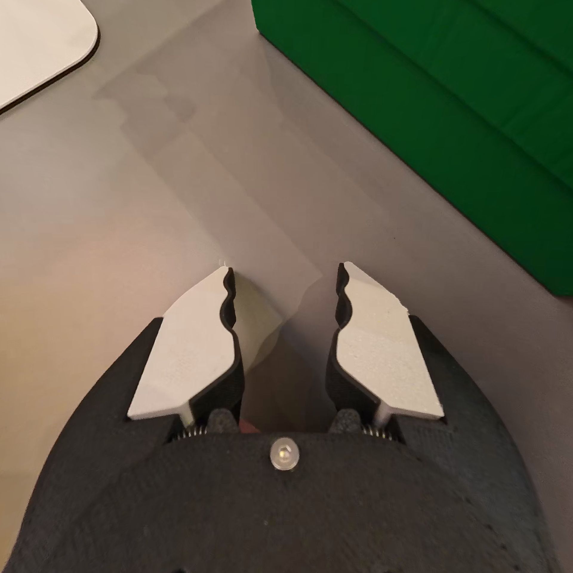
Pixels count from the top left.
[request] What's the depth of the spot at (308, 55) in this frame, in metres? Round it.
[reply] 0.15 metres.
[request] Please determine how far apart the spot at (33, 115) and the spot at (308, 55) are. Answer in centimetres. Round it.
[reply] 19 centimetres.
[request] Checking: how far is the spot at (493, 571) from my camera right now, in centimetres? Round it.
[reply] 4 centimetres.
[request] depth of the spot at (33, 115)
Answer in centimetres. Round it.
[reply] 17 centimetres.
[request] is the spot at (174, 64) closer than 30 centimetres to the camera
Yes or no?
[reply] Yes.
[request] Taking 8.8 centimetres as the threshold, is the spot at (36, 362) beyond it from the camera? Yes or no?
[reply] Yes.
